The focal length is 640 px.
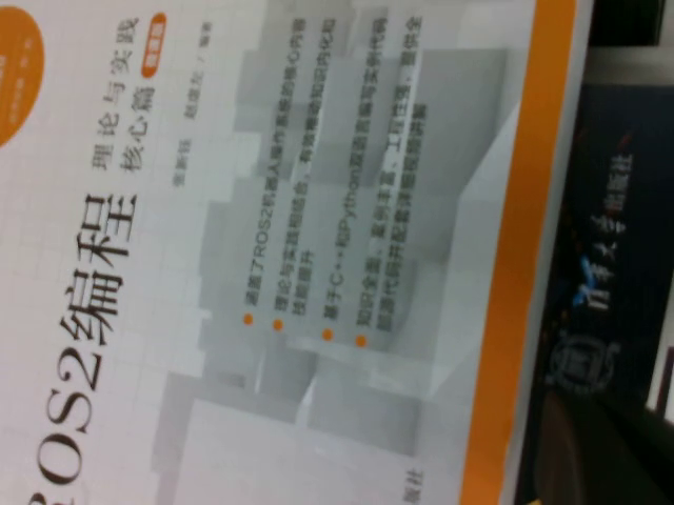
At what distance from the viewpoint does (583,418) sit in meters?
0.10

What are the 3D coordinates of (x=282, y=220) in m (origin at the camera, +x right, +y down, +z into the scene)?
(-0.013, -0.011, 0.154)

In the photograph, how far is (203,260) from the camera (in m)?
0.16

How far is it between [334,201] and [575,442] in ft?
0.25

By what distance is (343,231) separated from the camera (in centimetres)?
14.7

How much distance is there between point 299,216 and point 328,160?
0.049 feet

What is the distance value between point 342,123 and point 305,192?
0.02 meters

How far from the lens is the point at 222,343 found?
158 mm

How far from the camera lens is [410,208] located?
0.14 meters

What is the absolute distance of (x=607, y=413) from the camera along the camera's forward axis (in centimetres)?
10.3

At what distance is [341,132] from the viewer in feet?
0.49

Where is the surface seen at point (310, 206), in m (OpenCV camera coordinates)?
(-0.006, -0.014, 0.151)

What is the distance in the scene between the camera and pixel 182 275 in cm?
16.5

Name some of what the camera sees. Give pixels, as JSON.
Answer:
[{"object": "dark blue book", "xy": [600, 274]}]
